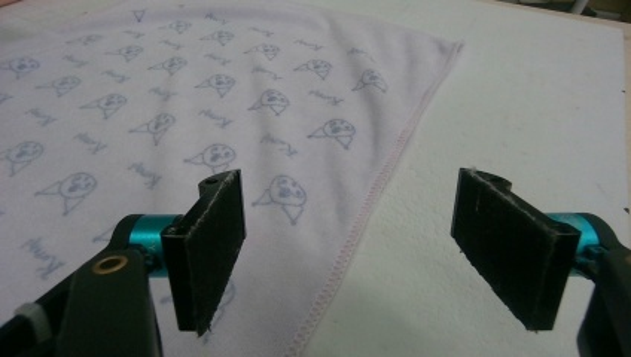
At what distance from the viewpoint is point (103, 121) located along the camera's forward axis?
21.8cm

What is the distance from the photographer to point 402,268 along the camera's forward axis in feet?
0.47

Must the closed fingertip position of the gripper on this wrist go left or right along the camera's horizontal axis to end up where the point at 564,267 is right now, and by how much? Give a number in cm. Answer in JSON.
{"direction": "right", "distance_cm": 4.3}

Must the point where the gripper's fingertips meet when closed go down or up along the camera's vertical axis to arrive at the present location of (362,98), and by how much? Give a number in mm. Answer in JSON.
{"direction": "up", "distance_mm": 66}

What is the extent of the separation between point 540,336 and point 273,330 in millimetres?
104

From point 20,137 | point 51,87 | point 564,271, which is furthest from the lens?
point 51,87

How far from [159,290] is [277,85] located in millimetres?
169

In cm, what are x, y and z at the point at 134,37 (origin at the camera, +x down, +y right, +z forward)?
(-13.5, -17.1, 30.5)

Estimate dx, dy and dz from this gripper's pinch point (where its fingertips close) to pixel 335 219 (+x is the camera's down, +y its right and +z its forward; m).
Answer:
(0.012, 0.002, 0.050)

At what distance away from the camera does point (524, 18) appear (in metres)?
0.32

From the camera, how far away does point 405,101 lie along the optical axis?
229 mm

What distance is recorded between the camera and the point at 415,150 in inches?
7.70

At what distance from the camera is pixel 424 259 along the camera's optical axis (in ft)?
0.48

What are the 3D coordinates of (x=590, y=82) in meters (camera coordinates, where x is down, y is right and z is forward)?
(-0.074, 0.211, 0.246)

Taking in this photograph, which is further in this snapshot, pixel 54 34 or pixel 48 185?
pixel 54 34

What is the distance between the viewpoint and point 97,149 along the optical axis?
19.9 cm

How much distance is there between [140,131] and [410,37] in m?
0.24

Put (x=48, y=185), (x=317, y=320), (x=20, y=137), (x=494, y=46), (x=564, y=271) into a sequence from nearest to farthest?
1. (x=564, y=271)
2. (x=317, y=320)
3. (x=48, y=185)
4. (x=20, y=137)
5. (x=494, y=46)

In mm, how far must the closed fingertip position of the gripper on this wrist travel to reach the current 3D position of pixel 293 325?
55

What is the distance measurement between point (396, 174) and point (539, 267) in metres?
0.12

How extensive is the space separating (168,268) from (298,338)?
7.6 centimetres

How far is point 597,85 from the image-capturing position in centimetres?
24.2

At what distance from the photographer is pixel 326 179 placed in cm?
18.1

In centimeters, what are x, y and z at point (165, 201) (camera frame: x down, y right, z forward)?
(1.2, -7.8, 17.0)

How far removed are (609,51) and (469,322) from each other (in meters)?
0.29

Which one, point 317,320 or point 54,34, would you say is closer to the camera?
point 317,320

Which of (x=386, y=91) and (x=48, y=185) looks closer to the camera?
(x=48, y=185)
